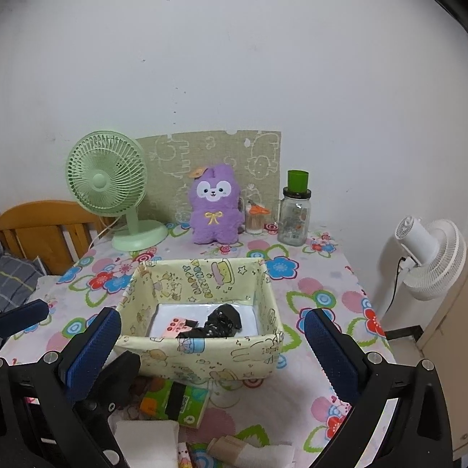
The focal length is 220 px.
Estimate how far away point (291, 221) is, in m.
0.523
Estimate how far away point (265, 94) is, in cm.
49.7
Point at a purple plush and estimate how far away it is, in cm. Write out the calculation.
Position in the image: (216, 218)
Endpoints: (191, 205), (238, 203)
Apparent size = sqrt((238 - 191)^2 + (205 - 203)^2) = 47 px
Physical size: about 12.4 cm
Depth = focal length * physical size / apparent size = 220 * 12.4 / 47 = 58.0 cm
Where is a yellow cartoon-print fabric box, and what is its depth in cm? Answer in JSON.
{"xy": [205, 280], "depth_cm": 35.0}
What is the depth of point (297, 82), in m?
0.461
